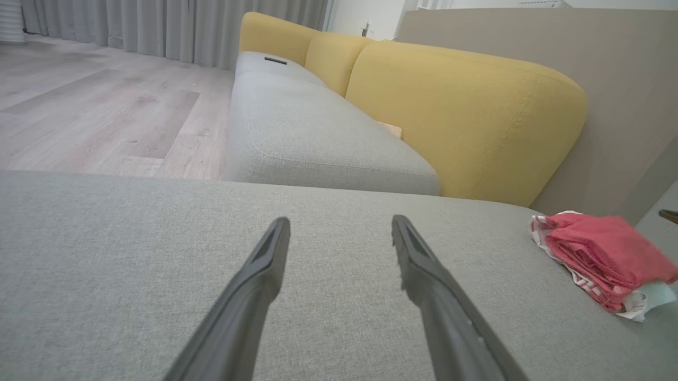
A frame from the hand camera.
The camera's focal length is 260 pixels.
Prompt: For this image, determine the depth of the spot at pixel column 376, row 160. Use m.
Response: 0.665 m.

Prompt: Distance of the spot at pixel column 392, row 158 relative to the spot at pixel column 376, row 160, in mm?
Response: It's about 57 mm.

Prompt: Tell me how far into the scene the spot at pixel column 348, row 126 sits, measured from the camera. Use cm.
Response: Around 79.1 cm.

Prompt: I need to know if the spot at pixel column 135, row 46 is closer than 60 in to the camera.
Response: No

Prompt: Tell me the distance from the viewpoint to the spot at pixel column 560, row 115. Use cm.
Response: 63.9 cm, roughly.

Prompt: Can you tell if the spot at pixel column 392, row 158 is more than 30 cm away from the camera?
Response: Yes

